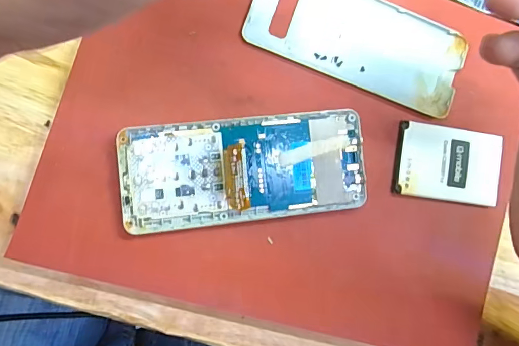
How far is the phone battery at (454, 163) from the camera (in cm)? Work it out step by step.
Edges: (396, 156), (500, 171)
Actual size parallel to the image plane ≈ 5.6 cm
Size in pixels = √((500 - 396)² + (171 - 156)²) = 105 px
Focal length ≈ 390 px
Distance = focal length × actual size / size in pixels = 390 × 5.6 / 105 = 20.8 cm
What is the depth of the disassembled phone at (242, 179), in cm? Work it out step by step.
Edges: (119, 182), (363, 160)
Actual size parallel to the image plane ≈ 12.1 cm
Size in pixels = √((363 - 119)² + (182 - 160)²) = 245 px
Distance = focal length × actual size / size in pixels = 390 × 12.1 / 245 = 19.3 cm
